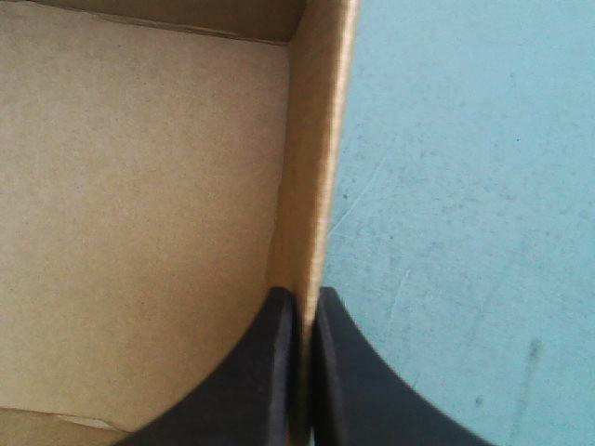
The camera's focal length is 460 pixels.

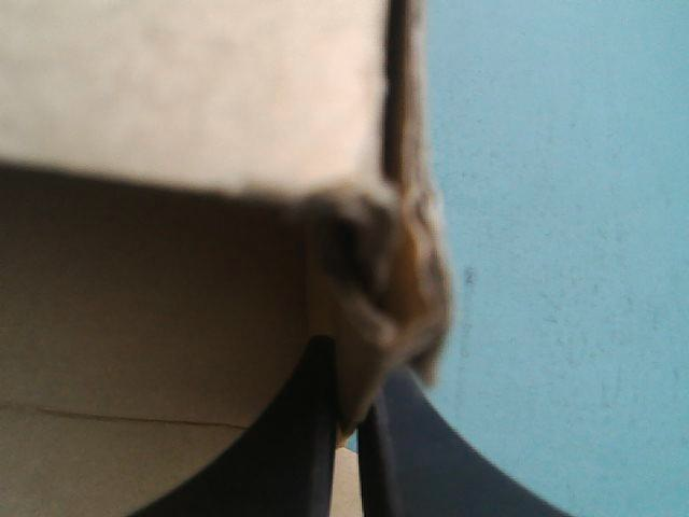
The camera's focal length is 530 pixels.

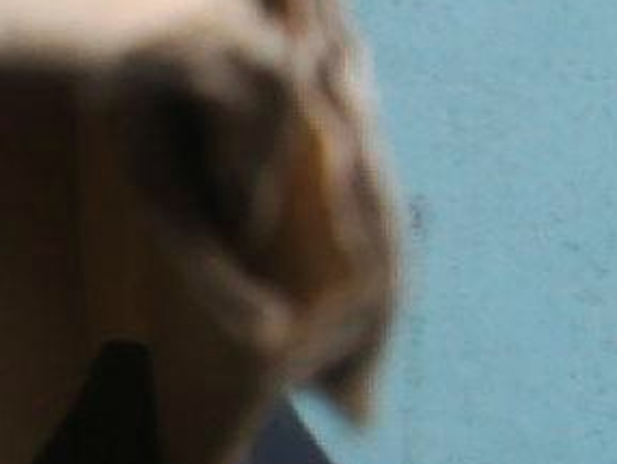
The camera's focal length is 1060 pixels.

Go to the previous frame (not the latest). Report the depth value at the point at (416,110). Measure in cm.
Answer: 30.3cm
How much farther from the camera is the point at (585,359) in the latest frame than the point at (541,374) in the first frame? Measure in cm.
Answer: 5.1cm
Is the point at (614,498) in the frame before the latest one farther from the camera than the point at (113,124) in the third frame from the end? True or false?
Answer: true
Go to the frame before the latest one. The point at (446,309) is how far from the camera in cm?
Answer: 26.0cm
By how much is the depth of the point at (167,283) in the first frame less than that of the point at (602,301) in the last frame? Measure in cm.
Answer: 8.0cm
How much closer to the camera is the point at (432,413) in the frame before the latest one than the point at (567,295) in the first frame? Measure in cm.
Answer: 13.4cm
